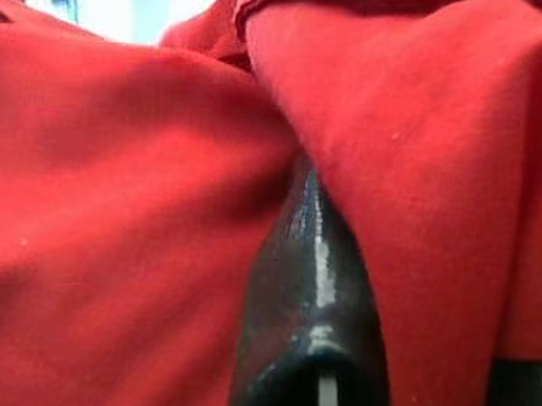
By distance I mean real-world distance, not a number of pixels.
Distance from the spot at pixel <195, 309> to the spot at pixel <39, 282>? 2 centimeters
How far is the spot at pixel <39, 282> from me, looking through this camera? 8 centimeters
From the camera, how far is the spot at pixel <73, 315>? 7 centimeters
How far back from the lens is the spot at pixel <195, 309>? 8 centimeters
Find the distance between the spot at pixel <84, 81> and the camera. 10 centimeters
